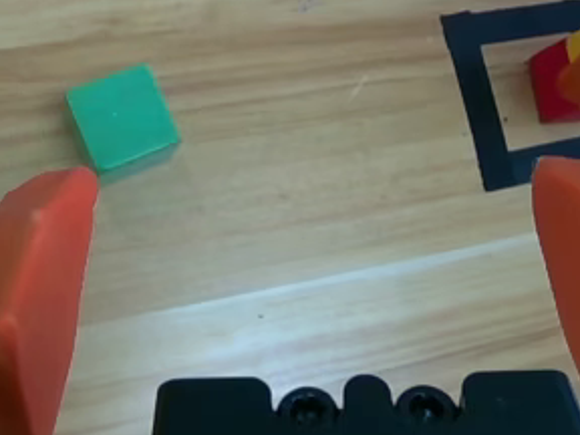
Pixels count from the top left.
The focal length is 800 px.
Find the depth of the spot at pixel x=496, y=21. The distance between the lens and the spot at pixel x=496, y=21 is 17.9 in.
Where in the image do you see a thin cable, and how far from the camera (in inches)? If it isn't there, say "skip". skip
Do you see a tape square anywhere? Yes
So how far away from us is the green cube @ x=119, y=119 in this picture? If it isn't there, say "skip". Along the camera's viewing axis, the green cube @ x=119, y=119 is 13.7 in out.
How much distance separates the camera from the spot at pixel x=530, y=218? The distance between the lens and the spot at pixel x=530, y=218 is 17.5 in.
